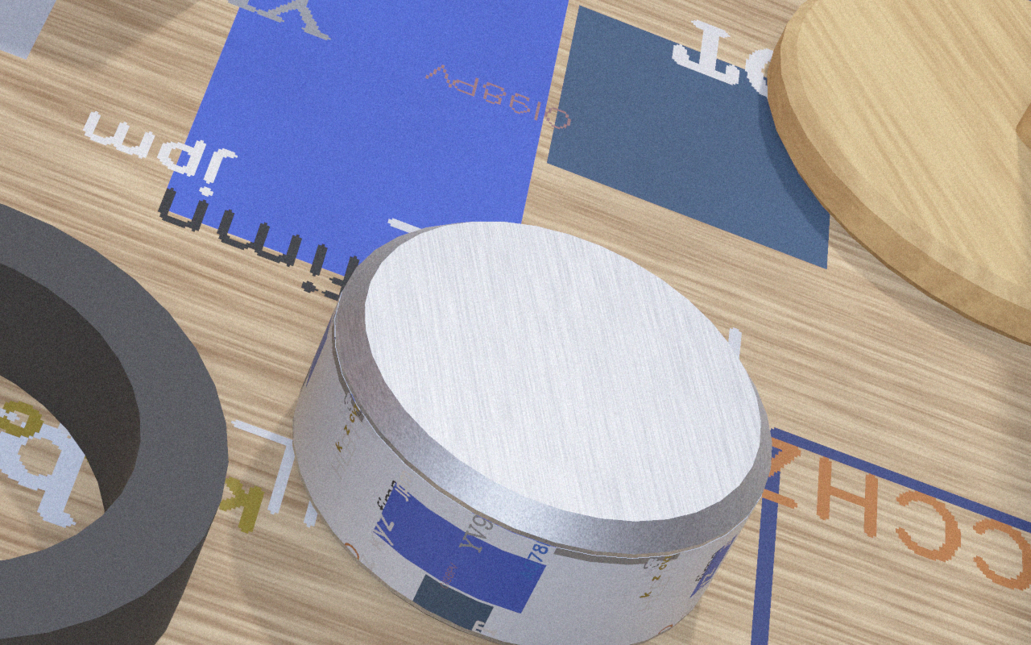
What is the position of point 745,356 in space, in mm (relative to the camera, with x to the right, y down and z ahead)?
(49, 7, 568)

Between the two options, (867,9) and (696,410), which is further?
(867,9)

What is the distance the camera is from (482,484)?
1.499 feet

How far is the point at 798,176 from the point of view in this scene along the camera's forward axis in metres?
0.627

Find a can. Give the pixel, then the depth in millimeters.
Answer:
(529, 436), 469 millimeters

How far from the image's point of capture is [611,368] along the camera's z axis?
19.34 inches

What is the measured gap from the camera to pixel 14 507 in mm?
462

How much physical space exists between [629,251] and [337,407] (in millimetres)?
125

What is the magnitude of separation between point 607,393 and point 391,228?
9.0 centimetres

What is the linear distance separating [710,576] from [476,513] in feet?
0.182

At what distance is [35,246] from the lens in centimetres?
47.7

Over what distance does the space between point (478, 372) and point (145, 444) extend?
63mm

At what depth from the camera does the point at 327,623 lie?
1.536 ft

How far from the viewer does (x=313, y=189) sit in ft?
1.830

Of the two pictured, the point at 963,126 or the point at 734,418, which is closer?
the point at 734,418

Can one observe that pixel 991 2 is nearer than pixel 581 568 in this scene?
No

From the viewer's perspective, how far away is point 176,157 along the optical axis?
0.550m

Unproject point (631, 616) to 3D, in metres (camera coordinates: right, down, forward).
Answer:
(0.021, 0.052, 0.476)
